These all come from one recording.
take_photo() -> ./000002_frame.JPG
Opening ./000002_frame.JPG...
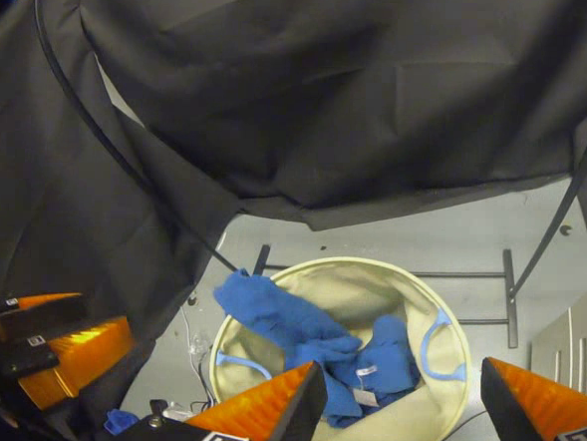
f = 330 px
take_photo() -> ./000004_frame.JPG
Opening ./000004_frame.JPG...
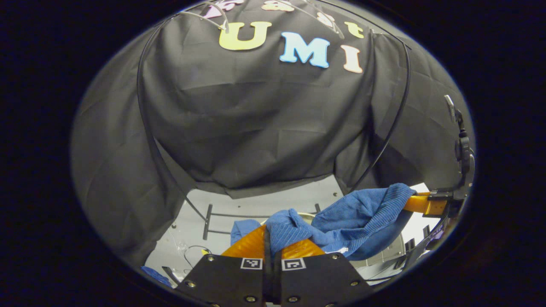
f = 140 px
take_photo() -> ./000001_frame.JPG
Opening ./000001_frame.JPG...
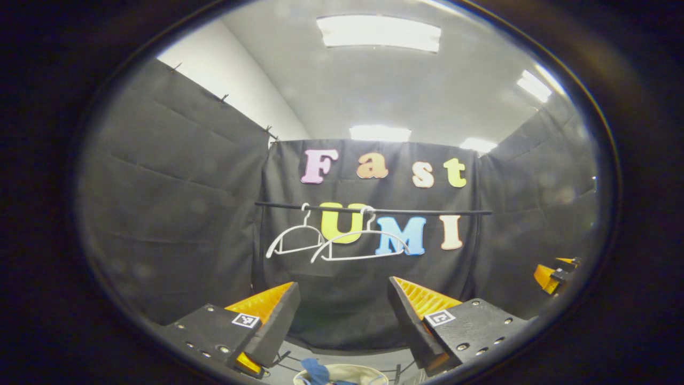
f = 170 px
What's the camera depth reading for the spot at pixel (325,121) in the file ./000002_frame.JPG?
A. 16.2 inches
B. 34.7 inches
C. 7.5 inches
B
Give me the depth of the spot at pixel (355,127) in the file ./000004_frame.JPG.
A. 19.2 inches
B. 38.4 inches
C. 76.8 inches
B
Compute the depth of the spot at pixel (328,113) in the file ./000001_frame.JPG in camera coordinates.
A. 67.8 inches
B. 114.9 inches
B
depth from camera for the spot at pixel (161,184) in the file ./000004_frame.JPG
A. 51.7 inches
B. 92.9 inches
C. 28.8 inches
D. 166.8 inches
C
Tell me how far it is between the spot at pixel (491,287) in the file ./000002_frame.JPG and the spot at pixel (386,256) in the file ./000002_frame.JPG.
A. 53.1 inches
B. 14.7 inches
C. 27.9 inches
B
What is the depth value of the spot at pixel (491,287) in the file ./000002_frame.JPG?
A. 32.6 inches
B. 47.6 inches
A
